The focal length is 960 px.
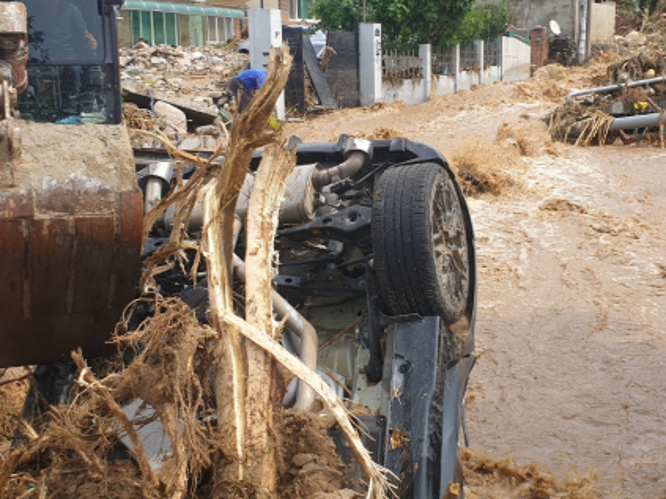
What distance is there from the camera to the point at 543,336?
27.7ft

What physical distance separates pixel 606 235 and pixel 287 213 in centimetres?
783

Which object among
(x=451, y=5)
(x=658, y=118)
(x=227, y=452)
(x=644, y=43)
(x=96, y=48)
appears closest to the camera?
(x=227, y=452)

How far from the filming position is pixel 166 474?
2808 mm

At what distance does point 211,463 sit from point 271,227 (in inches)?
34.1

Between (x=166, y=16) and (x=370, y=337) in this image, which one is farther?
(x=166, y=16)

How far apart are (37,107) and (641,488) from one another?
4.88m

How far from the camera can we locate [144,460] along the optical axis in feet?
9.01

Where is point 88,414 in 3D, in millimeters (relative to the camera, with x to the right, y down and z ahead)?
(-740, 503, 2959)

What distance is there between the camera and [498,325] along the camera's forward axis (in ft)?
28.7

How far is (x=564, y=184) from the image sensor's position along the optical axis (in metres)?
14.1

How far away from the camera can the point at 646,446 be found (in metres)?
6.22

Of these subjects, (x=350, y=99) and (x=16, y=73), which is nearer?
(x=16, y=73)

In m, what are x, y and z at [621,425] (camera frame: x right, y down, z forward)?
(2.02, 1.24, 6.58)

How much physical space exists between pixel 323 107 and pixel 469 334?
17.9 meters

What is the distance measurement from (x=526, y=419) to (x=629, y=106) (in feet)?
42.5

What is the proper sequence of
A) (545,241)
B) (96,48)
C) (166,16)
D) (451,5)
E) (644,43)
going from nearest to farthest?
(96,48) < (545,241) < (644,43) < (451,5) < (166,16)

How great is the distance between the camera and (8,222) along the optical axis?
2840 millimetres

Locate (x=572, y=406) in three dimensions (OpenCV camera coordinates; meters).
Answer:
(1.78, 1.17, 7.02)

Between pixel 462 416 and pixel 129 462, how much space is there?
176 cm

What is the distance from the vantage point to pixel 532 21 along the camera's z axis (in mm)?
40915

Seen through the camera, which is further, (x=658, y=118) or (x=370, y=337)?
(x=658, y=118)

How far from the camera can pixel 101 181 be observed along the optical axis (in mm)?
2936
